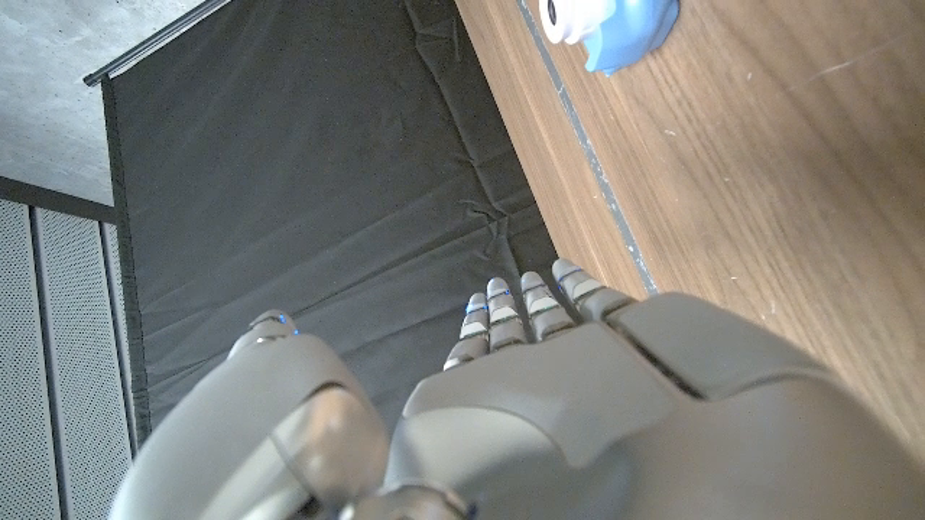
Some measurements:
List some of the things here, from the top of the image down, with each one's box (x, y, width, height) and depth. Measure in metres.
blue and white toy: [539, 0, 140, 77], 0.153 m
black cloth curtain: [104, 0, 451, 438], 0.633 m

